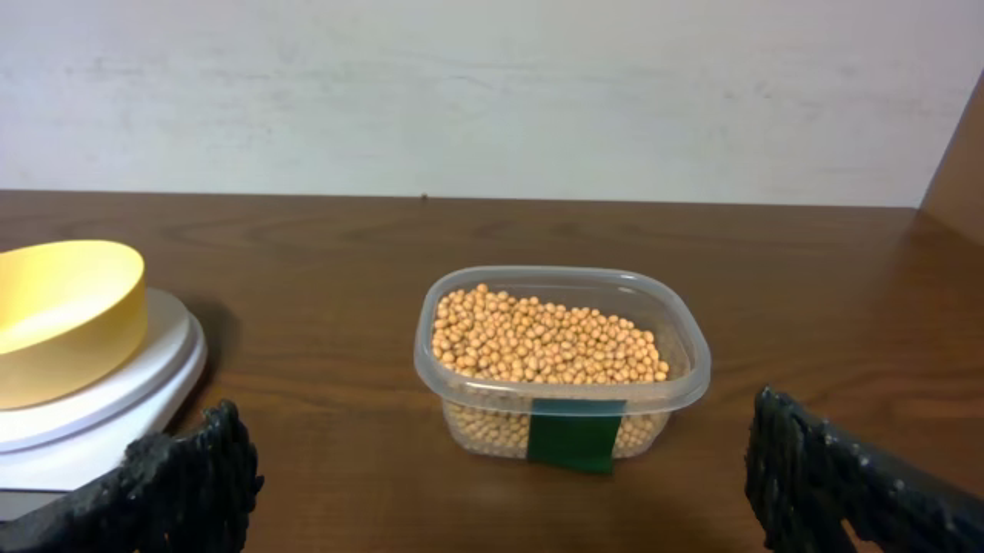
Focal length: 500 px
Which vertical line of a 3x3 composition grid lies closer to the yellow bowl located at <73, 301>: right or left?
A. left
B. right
A. left
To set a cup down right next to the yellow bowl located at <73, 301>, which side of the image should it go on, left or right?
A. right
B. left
B. left
